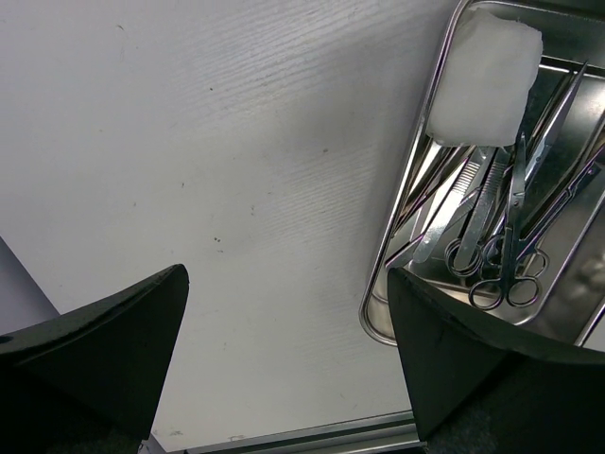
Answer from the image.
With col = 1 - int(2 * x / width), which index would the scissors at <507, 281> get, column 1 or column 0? column 0
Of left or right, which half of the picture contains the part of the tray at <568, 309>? right
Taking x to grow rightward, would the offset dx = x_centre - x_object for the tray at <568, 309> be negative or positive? negative
